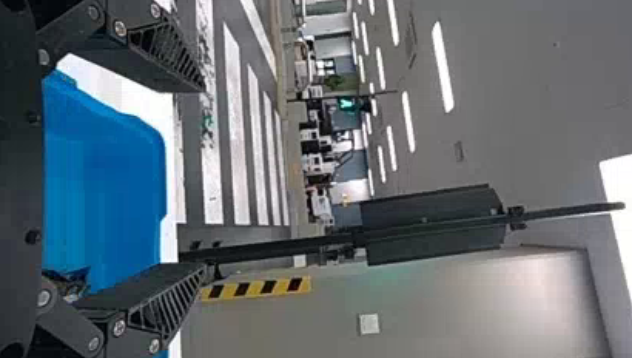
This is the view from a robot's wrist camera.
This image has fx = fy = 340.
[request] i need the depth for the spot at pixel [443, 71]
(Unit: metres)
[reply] 4.550
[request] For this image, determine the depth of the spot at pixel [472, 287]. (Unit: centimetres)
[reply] 225.5
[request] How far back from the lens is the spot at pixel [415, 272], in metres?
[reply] 2.307
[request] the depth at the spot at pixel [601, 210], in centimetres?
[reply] 157.2
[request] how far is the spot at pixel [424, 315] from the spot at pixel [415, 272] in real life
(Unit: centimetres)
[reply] 29.1
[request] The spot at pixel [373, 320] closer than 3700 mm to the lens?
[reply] Yes
